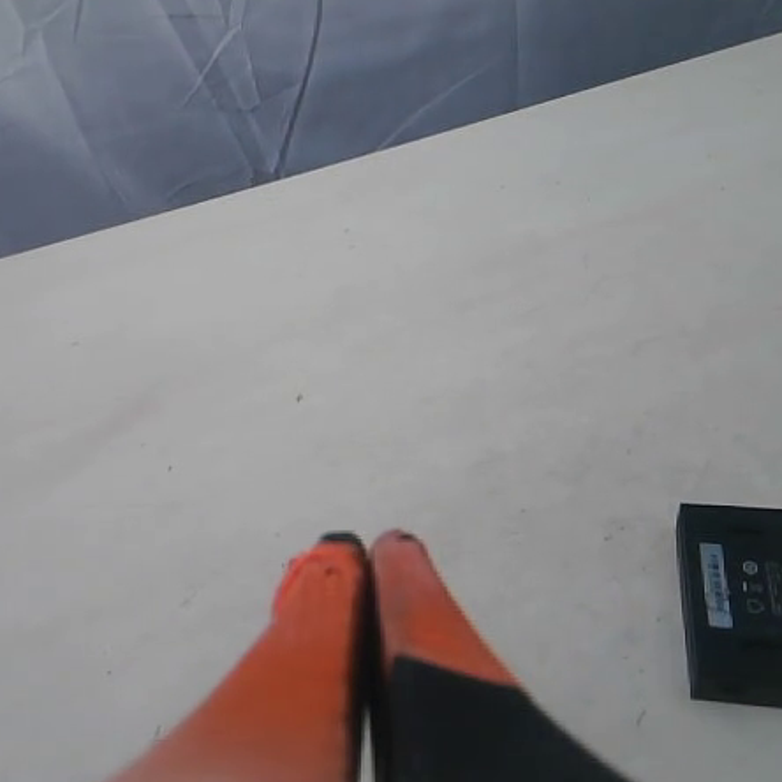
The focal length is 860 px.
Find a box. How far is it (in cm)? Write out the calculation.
Position in the image: (756, 603)
Endpoints: (749, 508), (765, 706)
Span in pixels = √((765 - 749)² + (706 - 508)²) = 199 px
Actual span ≈ 8.4 cm
Depth = focal length · actual span / span in pixels = 860 · 8.4 / 199 = 36.3 cm
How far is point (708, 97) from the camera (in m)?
0.686
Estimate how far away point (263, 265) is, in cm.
61.3
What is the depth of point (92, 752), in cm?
38.4
